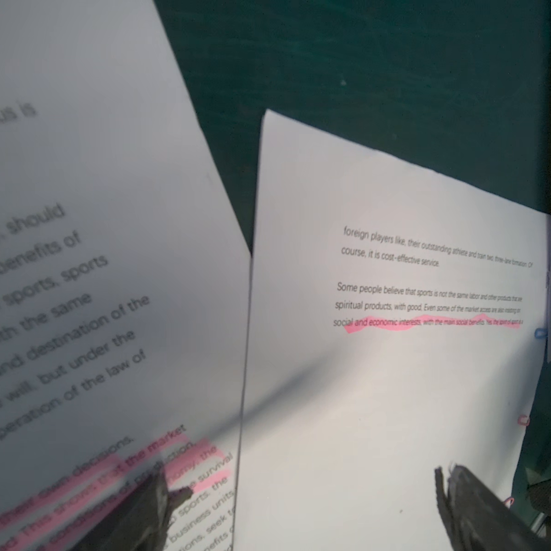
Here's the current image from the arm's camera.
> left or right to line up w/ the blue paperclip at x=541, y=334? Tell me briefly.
Easy: right.
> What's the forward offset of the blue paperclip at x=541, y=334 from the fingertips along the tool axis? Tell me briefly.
About 10.9cm, forward only.
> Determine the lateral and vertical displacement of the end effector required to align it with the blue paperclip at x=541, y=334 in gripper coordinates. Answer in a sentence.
Move the gripper 15.4cm to the right and 2.2cm down.
